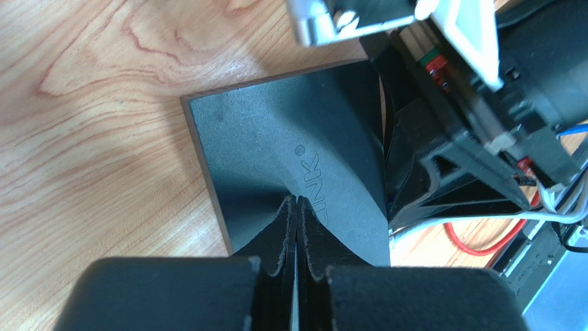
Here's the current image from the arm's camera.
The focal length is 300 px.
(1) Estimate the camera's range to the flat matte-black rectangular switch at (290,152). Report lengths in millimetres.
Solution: 146 mm
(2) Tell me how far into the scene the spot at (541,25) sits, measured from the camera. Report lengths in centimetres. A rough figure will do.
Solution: 10 cm
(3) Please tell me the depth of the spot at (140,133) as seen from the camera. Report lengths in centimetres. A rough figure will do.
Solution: 13 cm
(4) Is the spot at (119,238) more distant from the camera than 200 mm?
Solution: nope
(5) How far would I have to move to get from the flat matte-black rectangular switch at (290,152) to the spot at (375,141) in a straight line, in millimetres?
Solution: 54 mm
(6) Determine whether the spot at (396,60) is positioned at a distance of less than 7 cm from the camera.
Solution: nope
